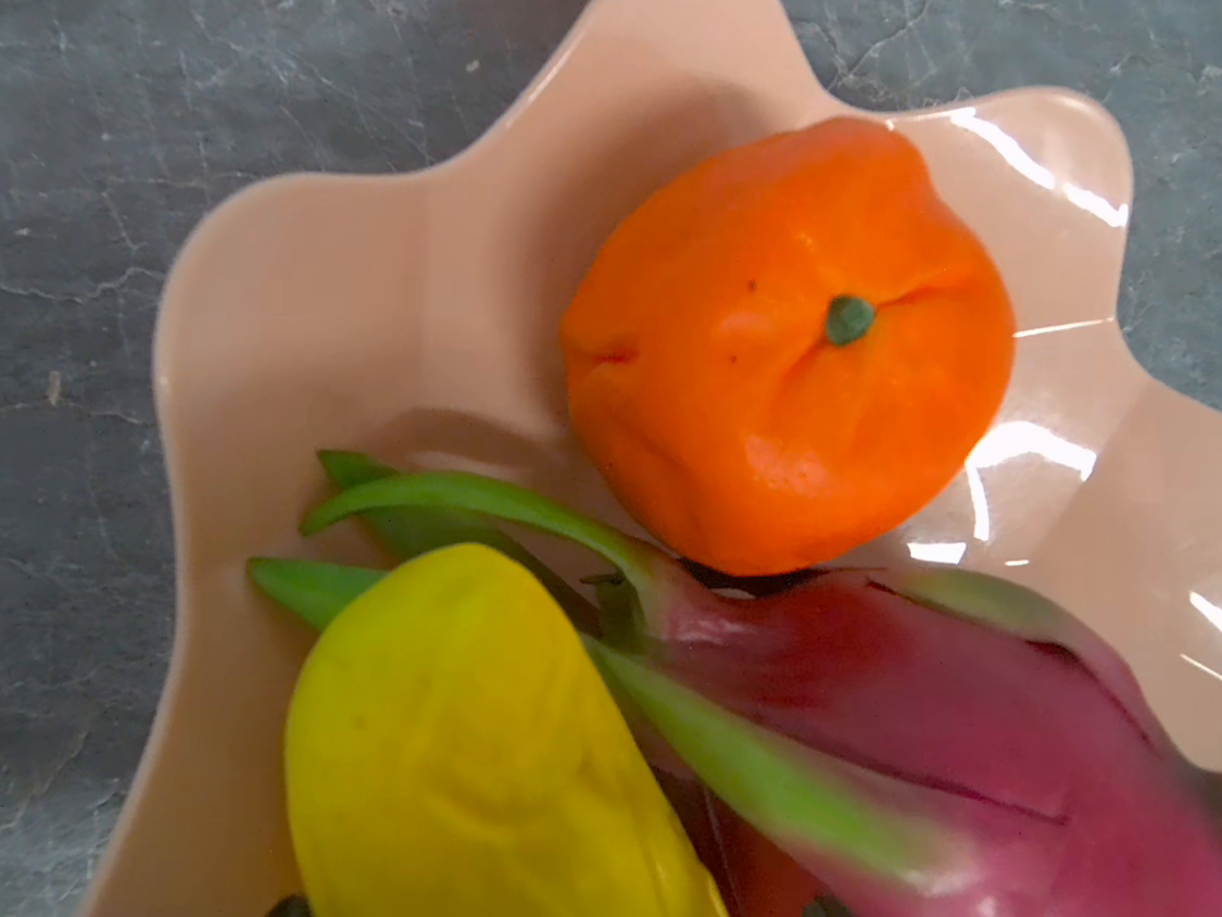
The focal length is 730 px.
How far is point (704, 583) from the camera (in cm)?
13.6
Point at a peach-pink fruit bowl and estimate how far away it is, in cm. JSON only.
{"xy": [356, 290], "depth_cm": 11.7}
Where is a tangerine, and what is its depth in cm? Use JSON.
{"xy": [791, 344], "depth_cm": 10.5}
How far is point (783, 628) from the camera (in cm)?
12.8
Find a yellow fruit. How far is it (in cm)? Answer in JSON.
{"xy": [514, 855], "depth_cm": 8.2}
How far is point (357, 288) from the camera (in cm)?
11.7
